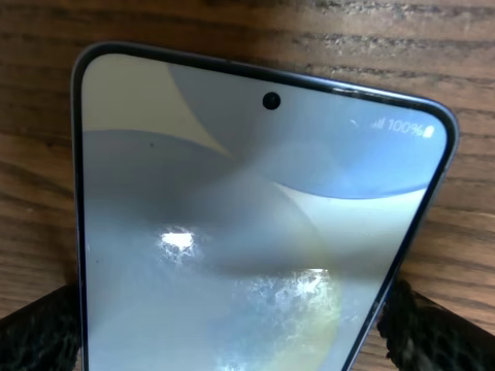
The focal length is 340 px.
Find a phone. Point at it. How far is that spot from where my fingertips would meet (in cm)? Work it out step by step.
Where the fingertips would meet: at (237, 304), depth ≈ 9.5 cm
Phone: at (259, 171), depth ≈ 7.4 cm
Forward = object depth - fingertip depth = 7.4 - 9.5 = -2.1 cm
Right of the fingertips ≈ 0.5 cm
Down from the fingertips ≈ -3.7 cm
Straight-line distance = √(forward² + right² + down²) = √((-2.1)² + 0.5² + (-3.7)²) = 4.3 cm
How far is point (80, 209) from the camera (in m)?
0.08
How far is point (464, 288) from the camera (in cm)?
9.3
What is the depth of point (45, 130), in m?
0.07
